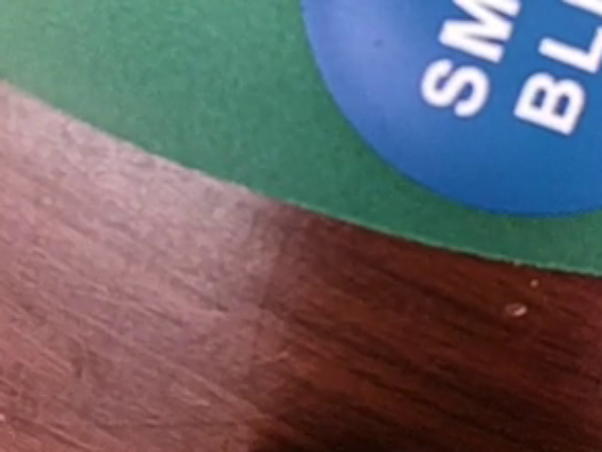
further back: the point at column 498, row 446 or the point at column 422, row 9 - the point at column 498, row 446
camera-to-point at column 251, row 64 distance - 7 centimeters
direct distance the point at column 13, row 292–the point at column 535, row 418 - 7 centimeters
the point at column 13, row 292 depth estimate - 10 centimeters
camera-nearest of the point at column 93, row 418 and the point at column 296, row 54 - the point at column 296, row 54
